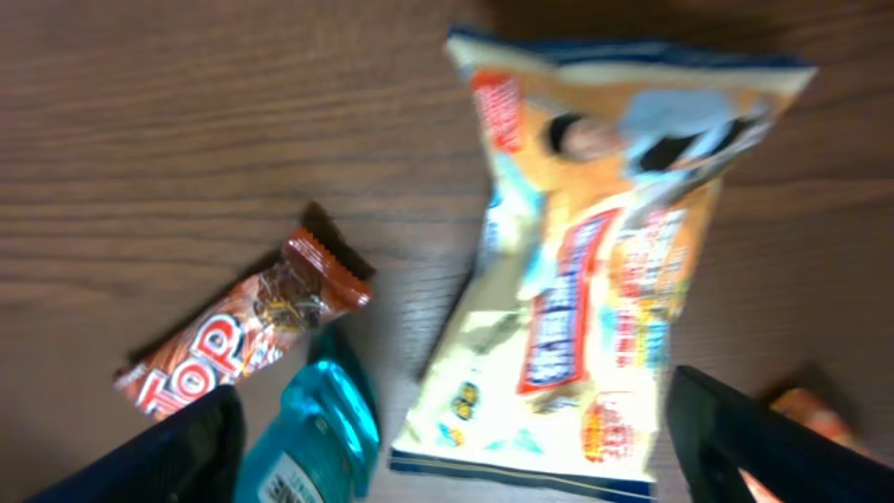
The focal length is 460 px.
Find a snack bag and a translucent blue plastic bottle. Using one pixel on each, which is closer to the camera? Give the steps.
Snack bag: pixel (299, 294), depth ≈ 22.5 cm
Translucent blue plastic bottle: pixel (309, 463), depth ≈ 20.4 cm
Depths: 20.4 < 22.5
Closer to the camera: translucent blue plastic bottle
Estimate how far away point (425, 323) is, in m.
0.249
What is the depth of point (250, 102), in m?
0.228
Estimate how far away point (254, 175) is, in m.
0.238
